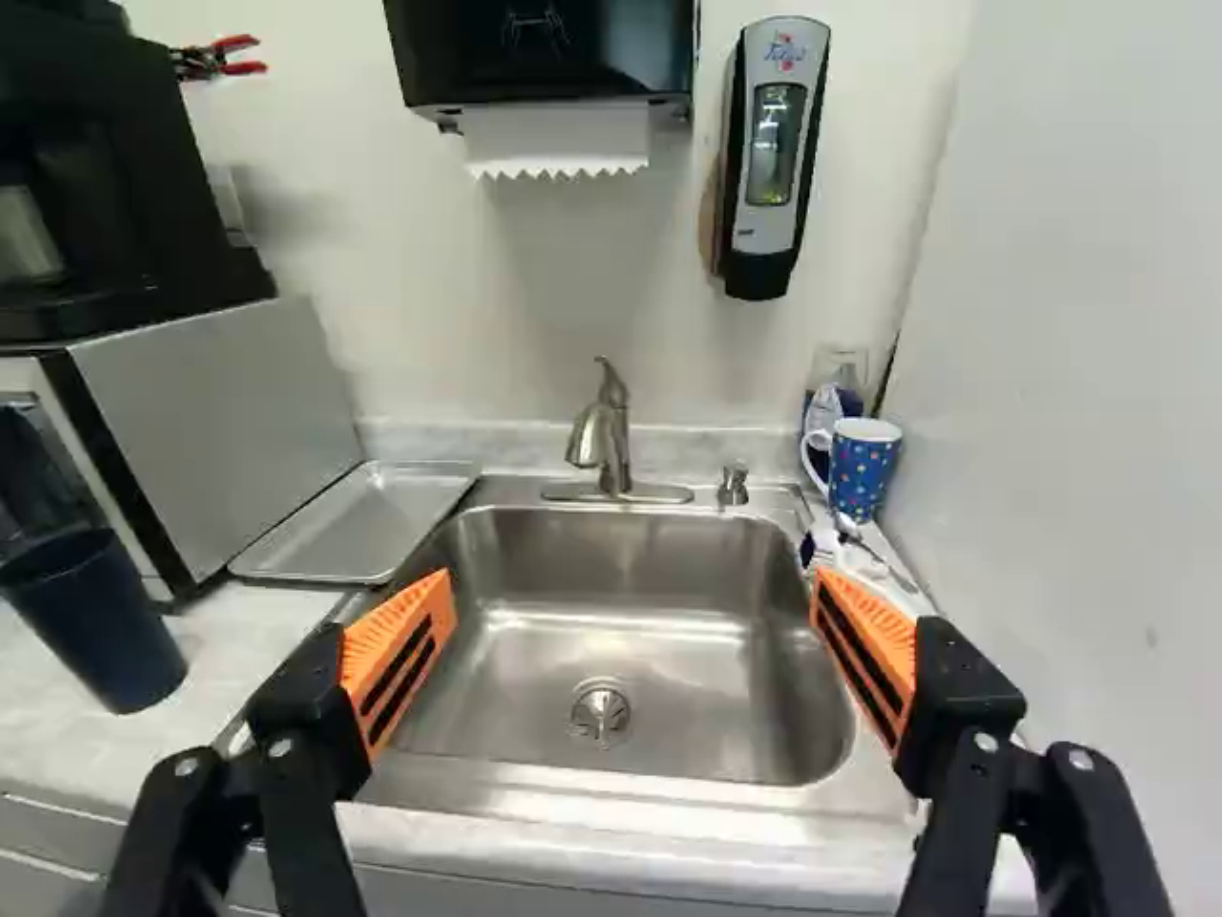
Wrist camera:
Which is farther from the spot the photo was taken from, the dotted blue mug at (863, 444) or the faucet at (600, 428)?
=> That's the dotted blue mug.
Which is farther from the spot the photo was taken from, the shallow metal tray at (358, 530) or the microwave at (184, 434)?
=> That's the shallow metal tray.
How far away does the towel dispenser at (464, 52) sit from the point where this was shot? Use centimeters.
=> Close to 42.5 cm.
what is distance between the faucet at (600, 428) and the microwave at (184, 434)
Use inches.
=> Roughly 19.2 in.
